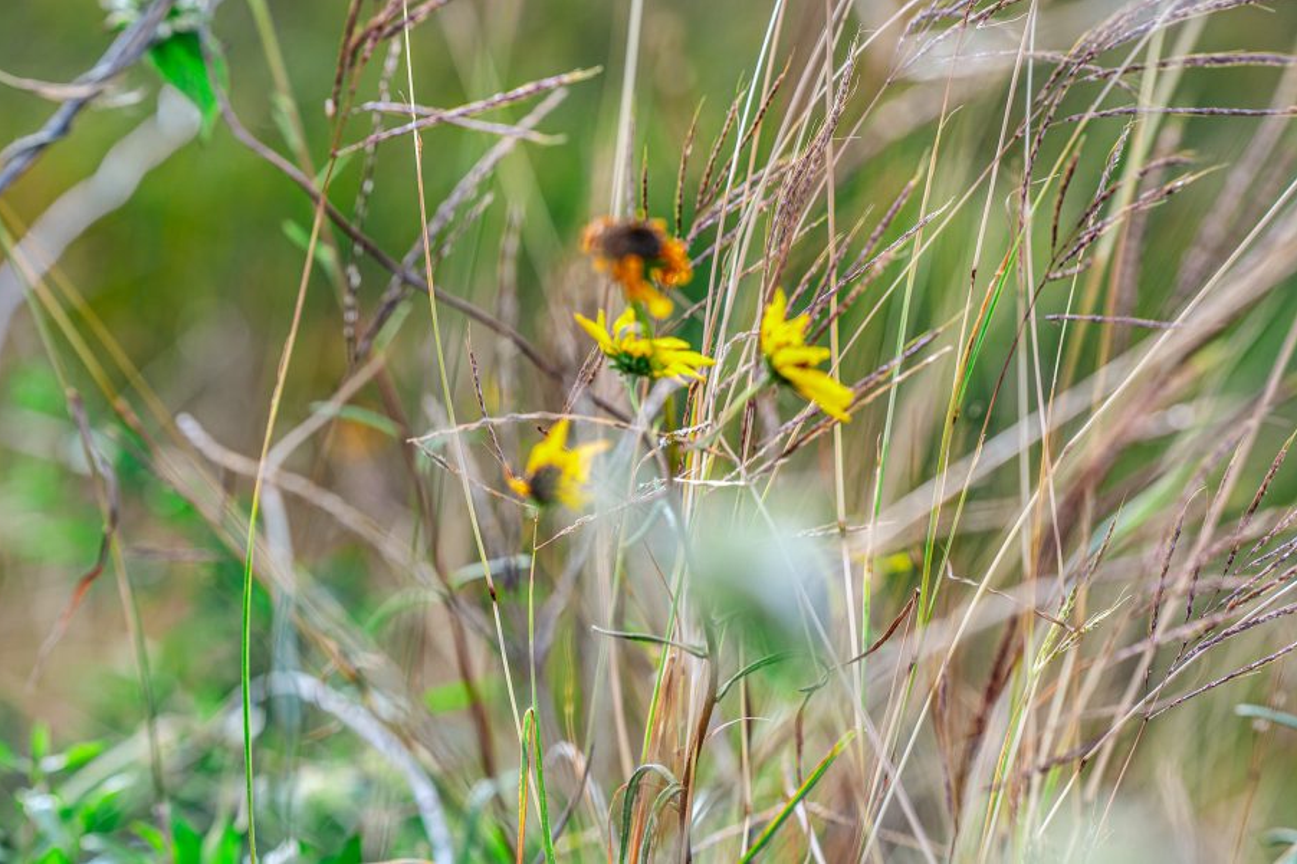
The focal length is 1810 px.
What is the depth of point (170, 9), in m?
0.809
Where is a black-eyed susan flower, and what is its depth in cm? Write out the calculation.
Position in the image: (644, 350)
Opposite edges: (573, 316), (705, 377)
Span in pixels = √((705 - 573)² + (377 - 316)²) = 145 px
True span ≈ 4.9 cm
Depth = focal length × true span / span in pixels = 1810 × 4.9 / 145 = 61.2 cm
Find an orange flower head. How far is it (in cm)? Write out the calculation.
Position in the image: (640, 259)
Opposite edges: (590, 224), (676, 288)
Span in pixels = √((676 - 590)² + (288 - 224)²) = 107 px
True span ≈ 3.6 cm
Depth = focal length × true span / span in pixels = 1810 × 3.6 / 107 = 60.9 cm
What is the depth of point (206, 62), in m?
0.822
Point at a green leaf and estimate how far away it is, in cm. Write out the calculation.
Position in the image: (189, 72)
Opposite edges: (168, 38), (214, 122)
Span in pixels = √((214 - 168)² + (122 - 38)²) = 96 px
True span ≈ 4.4 cm
Depth = focal length × true span / span in pixels = 1810 × 4.4 / 96 = 83.0 cm
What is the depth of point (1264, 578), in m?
0.672
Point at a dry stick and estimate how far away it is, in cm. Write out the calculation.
Position in the image: (390, 260)
Opposite edges: (220, 111), (626, 420)
Span in pixels = √((626 - 220)² + (420 - 111)²) = 510 px
True span ≈ 22.3 cm
Depth = focal length × true span / span in pixels = 1810 × 22.3 / 510 = 79.1 cm
